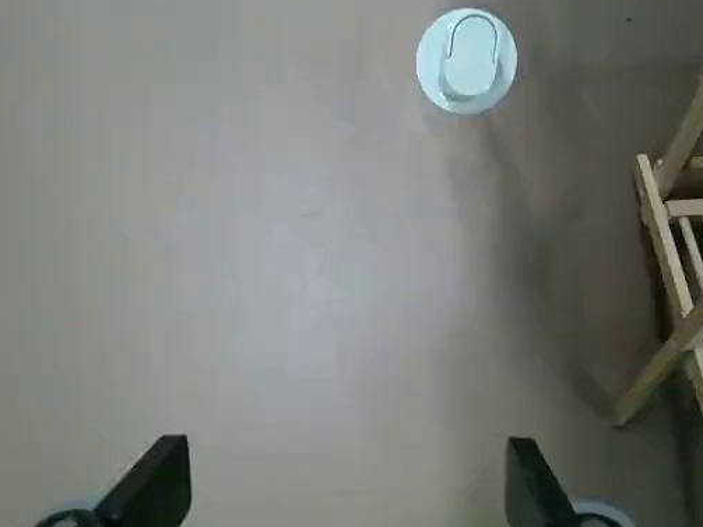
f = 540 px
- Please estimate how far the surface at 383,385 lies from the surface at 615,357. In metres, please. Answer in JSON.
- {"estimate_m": 0.259}
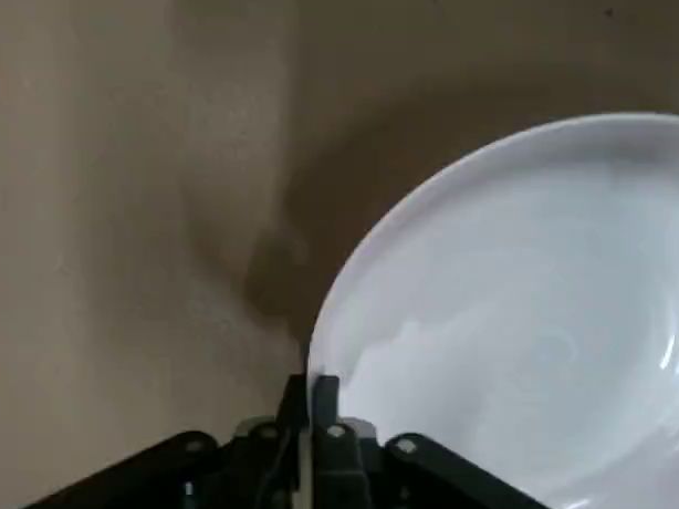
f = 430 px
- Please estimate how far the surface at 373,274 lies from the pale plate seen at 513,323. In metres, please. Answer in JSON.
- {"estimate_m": 0.058}
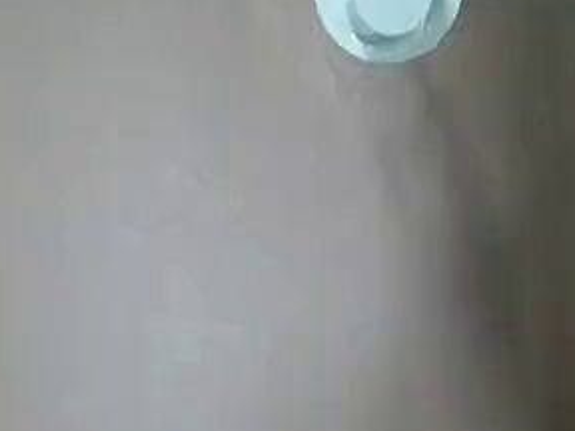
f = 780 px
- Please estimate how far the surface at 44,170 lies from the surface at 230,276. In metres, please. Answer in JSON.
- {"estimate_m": 0.154}
